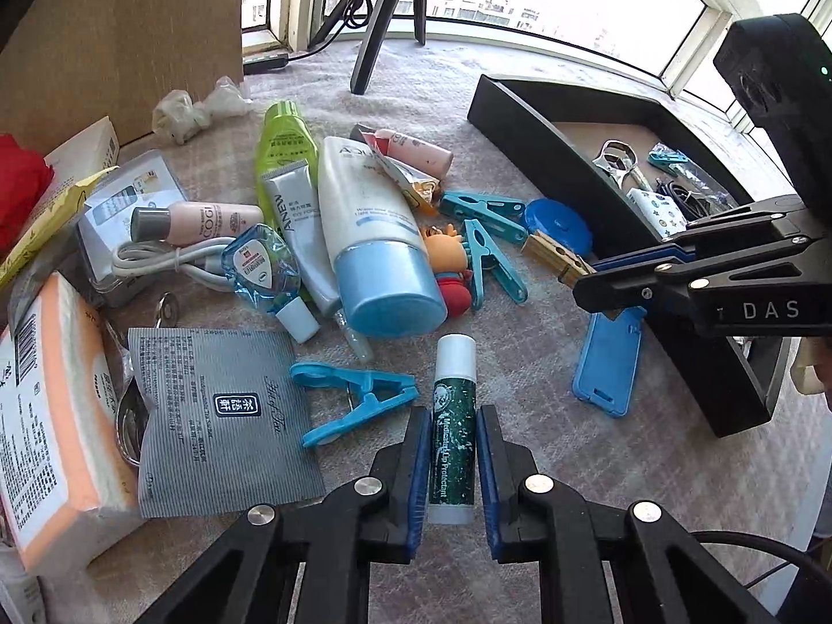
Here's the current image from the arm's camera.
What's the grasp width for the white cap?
1.5 cm
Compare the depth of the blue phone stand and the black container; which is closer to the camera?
The blue phone stand
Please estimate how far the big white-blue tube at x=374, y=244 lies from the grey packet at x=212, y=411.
8.6 cm
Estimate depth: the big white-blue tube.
13.0 cm
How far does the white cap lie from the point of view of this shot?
12.7 cm
